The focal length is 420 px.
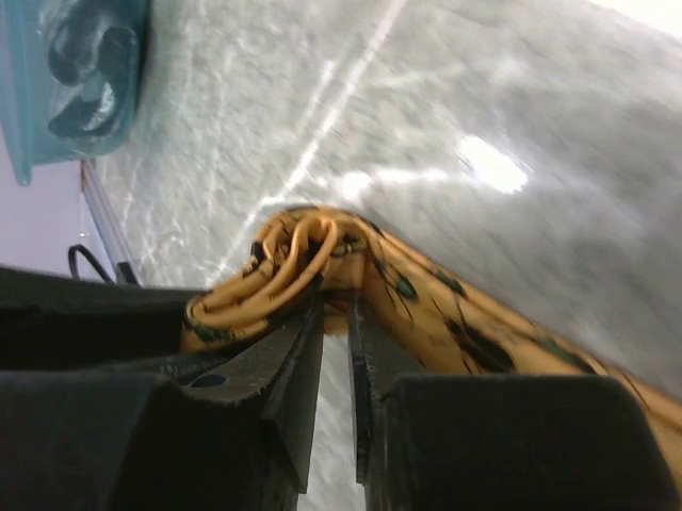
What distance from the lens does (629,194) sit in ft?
0.288

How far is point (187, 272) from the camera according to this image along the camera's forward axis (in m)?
0.306

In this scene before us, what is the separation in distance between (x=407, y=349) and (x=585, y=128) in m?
0.076

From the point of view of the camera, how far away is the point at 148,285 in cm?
39.6

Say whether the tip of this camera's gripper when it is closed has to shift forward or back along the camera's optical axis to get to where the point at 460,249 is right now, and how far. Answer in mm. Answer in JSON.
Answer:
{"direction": "back", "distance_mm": 27}

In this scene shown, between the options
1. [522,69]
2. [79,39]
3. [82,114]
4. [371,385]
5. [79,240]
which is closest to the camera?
[371,385]

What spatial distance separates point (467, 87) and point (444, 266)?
51mm

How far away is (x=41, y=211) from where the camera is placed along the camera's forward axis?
561 millimetres

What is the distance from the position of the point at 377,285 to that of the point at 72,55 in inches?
10.81

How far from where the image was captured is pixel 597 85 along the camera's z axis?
0.089 metres

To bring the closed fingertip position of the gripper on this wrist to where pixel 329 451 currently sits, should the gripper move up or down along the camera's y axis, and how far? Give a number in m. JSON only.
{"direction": "down", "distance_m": 0.075}

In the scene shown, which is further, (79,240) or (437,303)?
(79,240)

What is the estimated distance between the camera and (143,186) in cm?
35.6

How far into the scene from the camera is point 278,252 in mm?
134

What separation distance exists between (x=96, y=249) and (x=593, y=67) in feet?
1.999

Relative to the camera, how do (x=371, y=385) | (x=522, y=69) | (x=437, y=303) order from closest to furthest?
1. (x=371, y=385)
2. (x=522, y=69)
3. (x=437, y=303)

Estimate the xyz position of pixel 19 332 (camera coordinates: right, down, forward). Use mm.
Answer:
(-66, 16, 83)

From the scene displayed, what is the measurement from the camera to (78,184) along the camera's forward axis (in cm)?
56.4

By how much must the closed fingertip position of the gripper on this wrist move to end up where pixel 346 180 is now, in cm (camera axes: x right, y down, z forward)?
(0.5, -4.5, 0.6)

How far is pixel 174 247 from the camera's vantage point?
319 mm

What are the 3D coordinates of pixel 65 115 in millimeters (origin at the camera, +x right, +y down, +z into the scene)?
(-227, -110, 332)

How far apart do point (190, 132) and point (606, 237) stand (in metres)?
0.241

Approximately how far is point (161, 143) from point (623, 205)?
0.300 m

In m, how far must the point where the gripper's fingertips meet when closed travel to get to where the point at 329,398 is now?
0.061

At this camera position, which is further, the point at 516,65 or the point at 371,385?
the point at 516,65

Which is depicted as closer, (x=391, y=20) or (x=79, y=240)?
(x=391, y=20)

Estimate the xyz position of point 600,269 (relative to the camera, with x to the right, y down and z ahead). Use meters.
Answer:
(0.057, 0.004, 0.094)
